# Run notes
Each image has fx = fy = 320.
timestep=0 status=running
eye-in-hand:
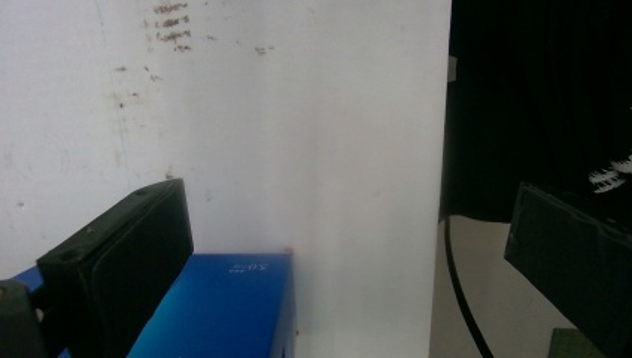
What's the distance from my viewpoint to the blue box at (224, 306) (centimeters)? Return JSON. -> {"answer_cm": 24.5}
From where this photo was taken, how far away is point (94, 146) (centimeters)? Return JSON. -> {"answer_cm": 30.3}
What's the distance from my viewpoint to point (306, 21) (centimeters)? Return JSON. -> {"answer_cm": 27.5}
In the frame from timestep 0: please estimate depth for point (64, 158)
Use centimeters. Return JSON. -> {"answer_cm": 30.6}
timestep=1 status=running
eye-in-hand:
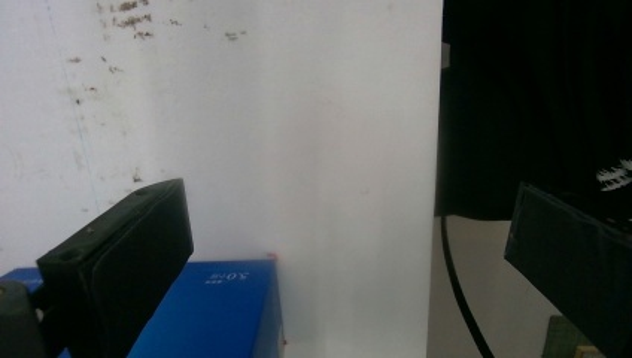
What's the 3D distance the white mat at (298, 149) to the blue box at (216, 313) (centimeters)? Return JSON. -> {"answer_cm": 13.9}
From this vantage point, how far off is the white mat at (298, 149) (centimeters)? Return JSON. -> {"answer_cm": 27.2}
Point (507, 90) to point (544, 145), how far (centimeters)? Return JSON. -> {"answer_cm": 7.5}
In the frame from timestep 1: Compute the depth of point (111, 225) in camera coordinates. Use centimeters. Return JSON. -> {"answer_cm": 6.8}
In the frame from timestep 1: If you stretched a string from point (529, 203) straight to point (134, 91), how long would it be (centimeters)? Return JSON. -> {"answer_cm": 27.9}
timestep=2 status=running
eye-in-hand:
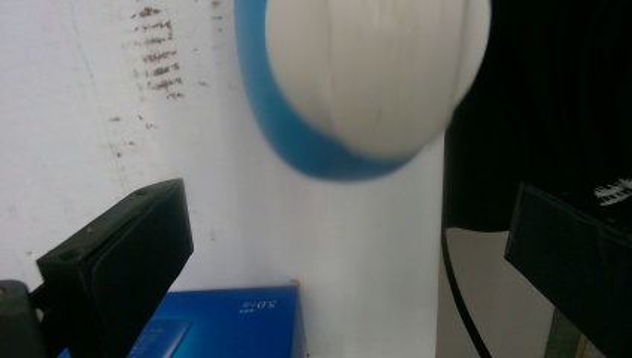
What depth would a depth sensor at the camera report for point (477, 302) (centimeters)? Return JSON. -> {"answer_cm": 117.4}
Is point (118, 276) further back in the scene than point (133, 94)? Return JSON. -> {"answer": false}
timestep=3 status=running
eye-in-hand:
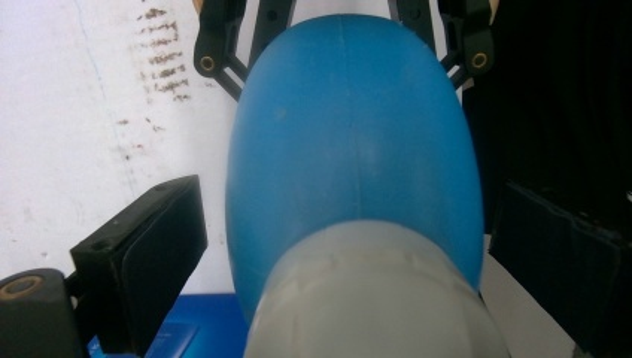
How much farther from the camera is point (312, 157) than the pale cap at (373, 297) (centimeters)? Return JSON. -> {"answer_cm": 2.1}
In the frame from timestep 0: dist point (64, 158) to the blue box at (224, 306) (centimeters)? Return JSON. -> {"answer_cm": 21.5}
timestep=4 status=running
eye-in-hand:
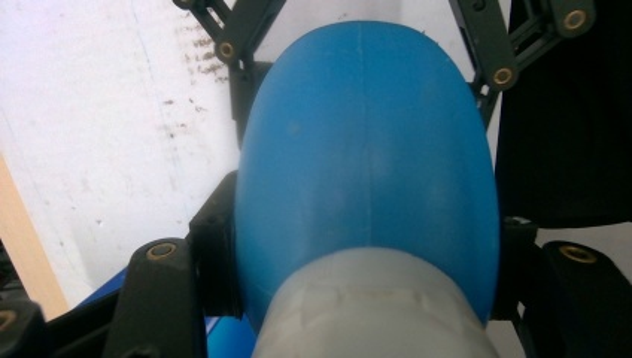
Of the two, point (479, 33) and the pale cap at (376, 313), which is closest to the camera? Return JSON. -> {"answer": "pale cap at (376, 313)"}
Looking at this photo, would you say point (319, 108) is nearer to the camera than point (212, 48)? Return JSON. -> {"answer": true}
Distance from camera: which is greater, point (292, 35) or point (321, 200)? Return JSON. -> {"answer": "point (292, 35)"}
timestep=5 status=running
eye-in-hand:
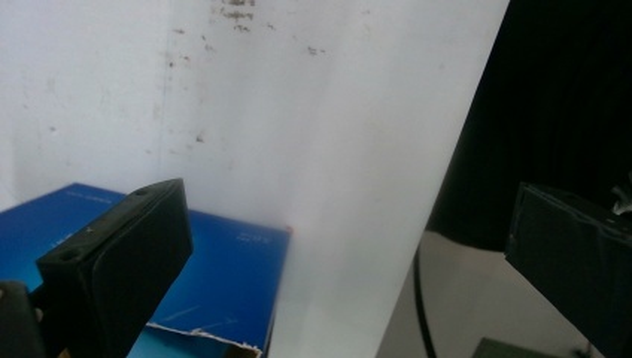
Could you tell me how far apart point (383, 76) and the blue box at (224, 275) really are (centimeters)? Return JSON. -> {"answer_cm": 23.2}
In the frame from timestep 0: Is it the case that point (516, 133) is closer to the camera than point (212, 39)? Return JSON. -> {"answer": false}
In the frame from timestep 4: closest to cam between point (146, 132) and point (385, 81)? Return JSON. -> {"answer": "point (385, 81)"}
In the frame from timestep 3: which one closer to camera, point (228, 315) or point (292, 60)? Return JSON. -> {"answer": "point (292, 60)"}
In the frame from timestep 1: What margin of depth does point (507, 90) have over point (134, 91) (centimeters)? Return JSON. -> {"answer_cm": 10.8}
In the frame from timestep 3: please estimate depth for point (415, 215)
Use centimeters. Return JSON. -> {"answer_cm": 7.3}
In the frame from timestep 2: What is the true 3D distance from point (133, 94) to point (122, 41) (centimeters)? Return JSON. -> {"answer_cm": 4.3}
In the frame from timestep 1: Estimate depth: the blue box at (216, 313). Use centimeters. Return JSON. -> {"answer_cm": 22.8}
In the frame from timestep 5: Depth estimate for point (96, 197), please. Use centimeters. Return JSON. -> {"answer_cm": 33.2}
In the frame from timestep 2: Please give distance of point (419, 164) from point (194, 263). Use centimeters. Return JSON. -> {"answer_cm": 24.0}
